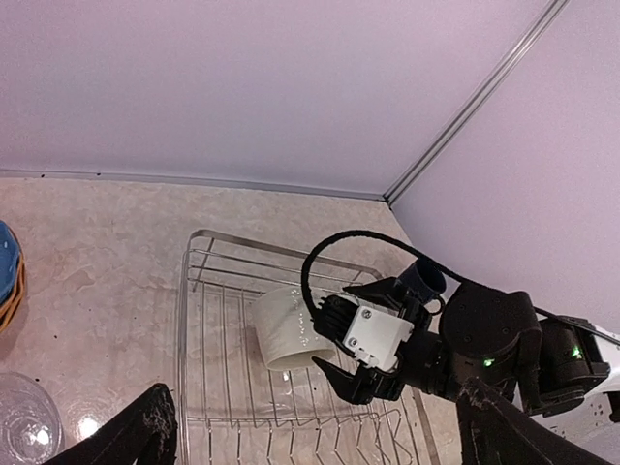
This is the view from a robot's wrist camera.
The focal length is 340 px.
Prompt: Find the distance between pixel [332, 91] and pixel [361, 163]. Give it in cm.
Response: 26.1 cm

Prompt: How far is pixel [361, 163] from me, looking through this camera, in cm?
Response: 84.2 cm

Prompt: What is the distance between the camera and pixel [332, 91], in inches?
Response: 24.2 in

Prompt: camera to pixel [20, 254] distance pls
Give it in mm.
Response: 305 mm

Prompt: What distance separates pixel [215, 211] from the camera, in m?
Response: 0.595 m

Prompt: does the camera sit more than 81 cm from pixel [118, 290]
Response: No

